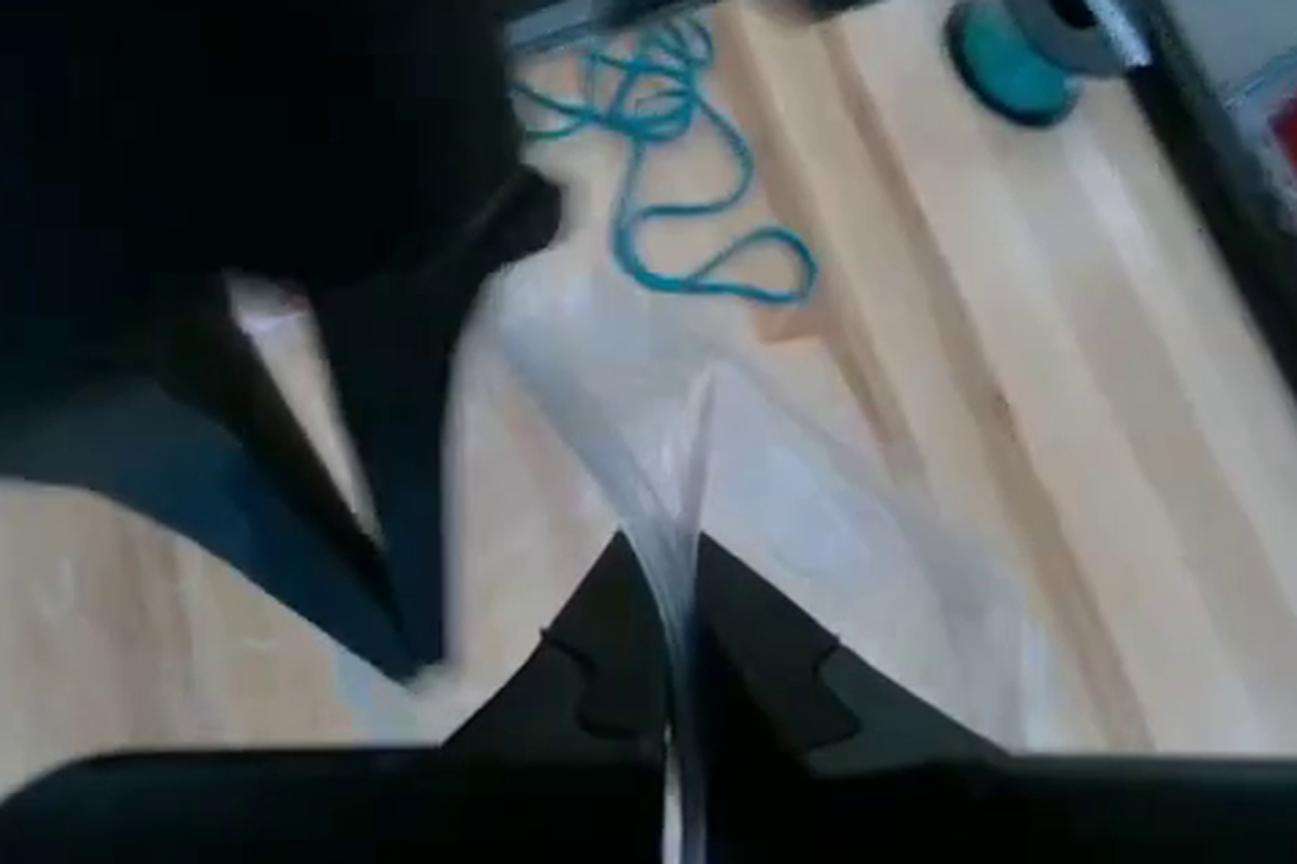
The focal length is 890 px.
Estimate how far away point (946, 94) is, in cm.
35.8
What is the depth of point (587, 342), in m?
0.265
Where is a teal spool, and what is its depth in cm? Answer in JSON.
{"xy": [1017, 83], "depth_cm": 35.3}
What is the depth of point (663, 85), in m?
0.316
